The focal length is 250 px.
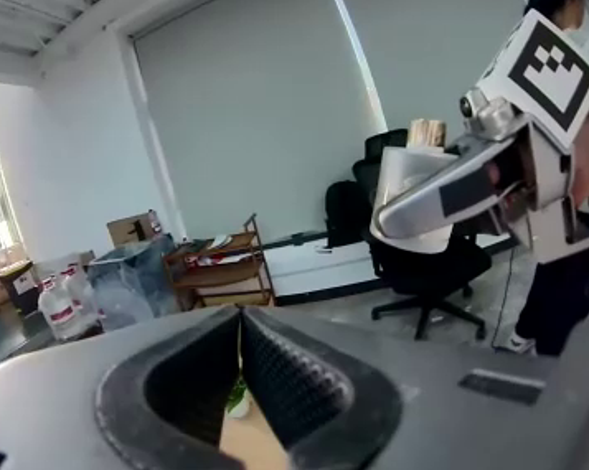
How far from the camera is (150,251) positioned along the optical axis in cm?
161.2

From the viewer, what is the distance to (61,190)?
190.5cm

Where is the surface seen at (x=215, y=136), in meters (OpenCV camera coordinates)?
(-0.623, -0.790, 1.820)

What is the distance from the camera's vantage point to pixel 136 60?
5.199 ft

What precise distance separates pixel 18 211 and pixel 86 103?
2085 millimetres

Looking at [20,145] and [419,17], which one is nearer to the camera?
[419,17]

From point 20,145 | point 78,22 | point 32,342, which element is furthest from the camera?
point 20,145

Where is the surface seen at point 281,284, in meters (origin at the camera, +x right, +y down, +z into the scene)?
(-0.100, 0.399, 2.044)

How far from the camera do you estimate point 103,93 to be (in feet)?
5.006

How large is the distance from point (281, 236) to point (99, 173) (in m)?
1.766

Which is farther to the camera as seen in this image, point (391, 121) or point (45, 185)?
point (45, 185)

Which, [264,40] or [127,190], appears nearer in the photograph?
[264,40]

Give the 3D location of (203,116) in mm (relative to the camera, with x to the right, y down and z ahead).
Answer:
(-715, -953, 1763)

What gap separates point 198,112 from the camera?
175.5 cm

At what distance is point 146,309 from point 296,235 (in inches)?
50.31

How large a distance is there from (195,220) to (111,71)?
154.7 cm

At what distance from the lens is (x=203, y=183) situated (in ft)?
6.450

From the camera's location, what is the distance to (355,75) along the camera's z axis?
1640 mm

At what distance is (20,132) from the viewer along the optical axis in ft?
5.553

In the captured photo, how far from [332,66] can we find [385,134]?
2.154 ft

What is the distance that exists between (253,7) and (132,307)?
8.183ft

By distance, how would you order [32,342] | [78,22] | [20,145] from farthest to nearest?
[20,145]
[32,342]
[78,22]

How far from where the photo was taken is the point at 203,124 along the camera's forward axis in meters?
1.787
